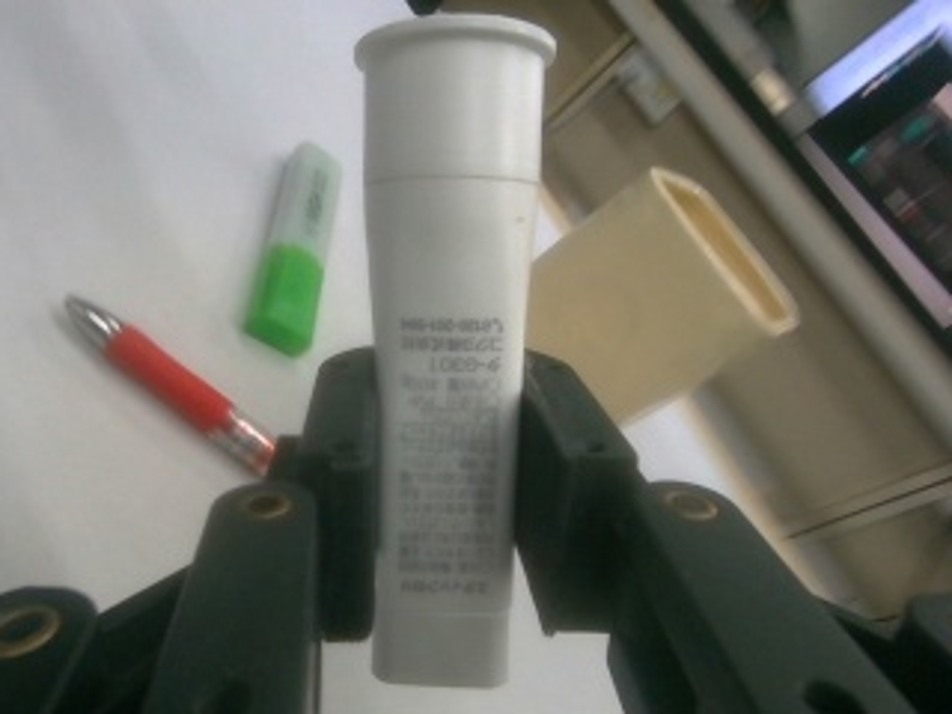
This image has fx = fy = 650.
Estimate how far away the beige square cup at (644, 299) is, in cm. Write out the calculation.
True size ≈ 8.0 cm
Endpoints: (584, 222), (707, 379)
Size in pixels = √((707 − 584)² + (379 − 222)²) = 199 px
Distance from the camera = focal length × true size ÷ size in pixels = 650 × 8.0 ÷ 199 = 26.1 cm
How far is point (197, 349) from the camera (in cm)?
20.8
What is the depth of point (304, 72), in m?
0.359
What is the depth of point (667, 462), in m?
0.397
